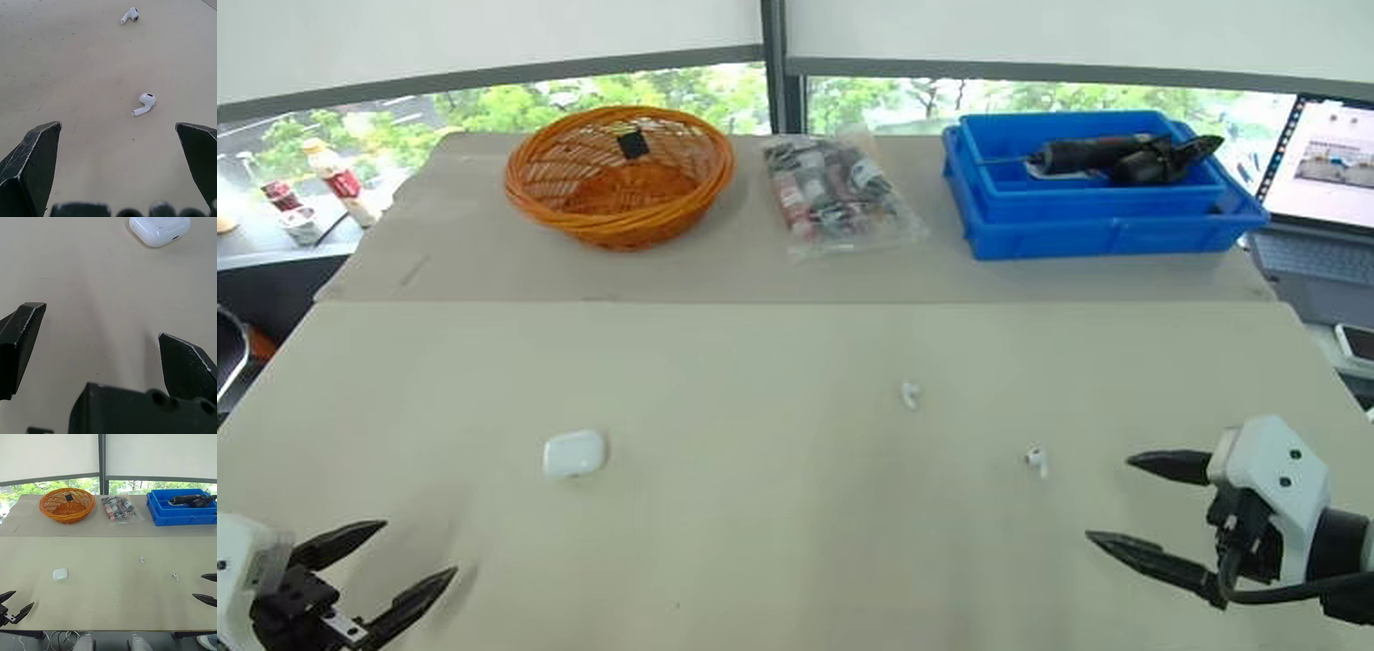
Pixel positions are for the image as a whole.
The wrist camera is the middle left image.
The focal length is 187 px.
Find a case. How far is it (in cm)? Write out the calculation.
Pixel: (159, 225)
Opposite edges: (130, 227), (189, 227)
Size in pixels = 189 - 130 = 59 px
Real size ~ 4.7 cm
Depth = focal length * real size / size in pixels = 187 * 4.7 / 59 = 14.9 cm
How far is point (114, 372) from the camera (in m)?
0.107
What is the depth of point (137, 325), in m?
0.120
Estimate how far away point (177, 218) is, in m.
0.146
